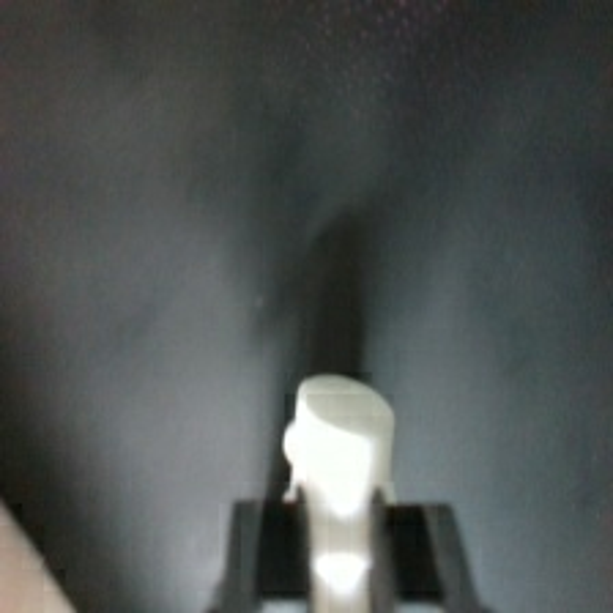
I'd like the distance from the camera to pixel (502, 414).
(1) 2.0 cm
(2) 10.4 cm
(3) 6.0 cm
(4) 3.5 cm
(2) 10.4 cm
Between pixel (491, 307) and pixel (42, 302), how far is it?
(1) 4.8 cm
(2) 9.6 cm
(2) 9.6 cm
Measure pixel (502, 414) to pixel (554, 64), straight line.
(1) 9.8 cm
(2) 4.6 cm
(2) 4.6 cm
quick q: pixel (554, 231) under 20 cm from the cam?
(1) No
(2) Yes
(2) Yes
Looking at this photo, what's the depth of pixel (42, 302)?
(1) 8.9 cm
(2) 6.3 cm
(1) 8.9 cm
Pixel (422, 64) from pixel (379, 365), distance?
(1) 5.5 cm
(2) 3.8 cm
(2) 3.8 cm
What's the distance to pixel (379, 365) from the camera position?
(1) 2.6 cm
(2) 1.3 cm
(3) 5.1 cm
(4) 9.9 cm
(4) 9.9 cm
